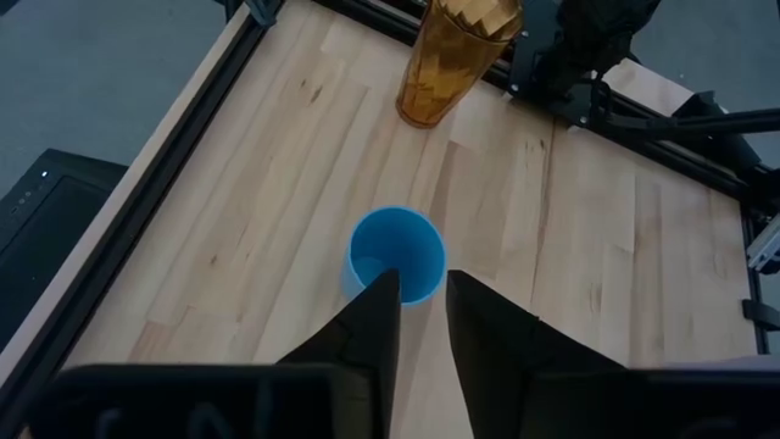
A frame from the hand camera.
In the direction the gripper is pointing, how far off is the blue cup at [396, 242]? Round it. Roughly 9 inches
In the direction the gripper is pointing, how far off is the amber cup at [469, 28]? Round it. Roughly 11 inches
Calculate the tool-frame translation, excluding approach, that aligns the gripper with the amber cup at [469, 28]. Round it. 2 inches right and 4 inches up
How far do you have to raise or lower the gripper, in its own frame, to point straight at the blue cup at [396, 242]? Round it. 3 inches down
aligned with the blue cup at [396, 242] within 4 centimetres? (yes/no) No
